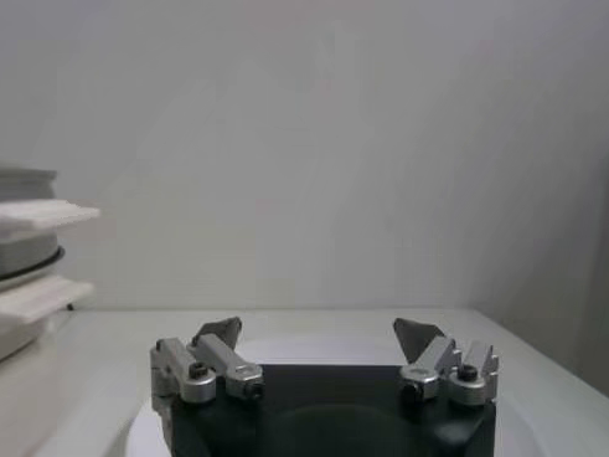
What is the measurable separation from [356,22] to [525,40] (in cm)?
26.6

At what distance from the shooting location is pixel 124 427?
0.340 meters

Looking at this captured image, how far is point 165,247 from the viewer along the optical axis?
655mm

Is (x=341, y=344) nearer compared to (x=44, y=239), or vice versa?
(x=44, y=239)

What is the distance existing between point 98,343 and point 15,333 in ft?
0.907

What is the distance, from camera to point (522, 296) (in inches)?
28.51

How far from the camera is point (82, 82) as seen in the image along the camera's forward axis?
600mm

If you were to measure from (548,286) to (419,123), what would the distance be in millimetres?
373

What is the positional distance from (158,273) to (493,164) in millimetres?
573

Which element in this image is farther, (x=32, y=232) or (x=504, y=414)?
(x=504, y=414)

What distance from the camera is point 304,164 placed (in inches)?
25.50

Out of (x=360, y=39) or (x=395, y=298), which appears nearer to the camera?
(x=360, y=39)

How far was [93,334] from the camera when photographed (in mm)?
558

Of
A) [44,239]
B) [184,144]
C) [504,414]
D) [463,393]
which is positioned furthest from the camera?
[184,144]

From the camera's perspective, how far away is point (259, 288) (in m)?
0.679

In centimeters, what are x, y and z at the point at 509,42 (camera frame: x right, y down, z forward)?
(31.7, -28.7, 63.9)

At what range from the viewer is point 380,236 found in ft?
2.231

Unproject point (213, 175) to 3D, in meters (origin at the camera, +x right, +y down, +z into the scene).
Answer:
(-0.141, -0.082, 0.640)

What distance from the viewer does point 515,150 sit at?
0.672m

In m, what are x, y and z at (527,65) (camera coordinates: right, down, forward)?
(0.350, -0.256, 0.648)

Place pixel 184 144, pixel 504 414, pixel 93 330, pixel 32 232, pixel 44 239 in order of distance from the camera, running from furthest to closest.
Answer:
pixel 184 144 > pixel 93 330 > pixel 504 414 > pixel 44 239 > pixel 32 232

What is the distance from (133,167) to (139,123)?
0.217 ft

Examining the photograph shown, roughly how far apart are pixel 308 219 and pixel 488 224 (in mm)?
304
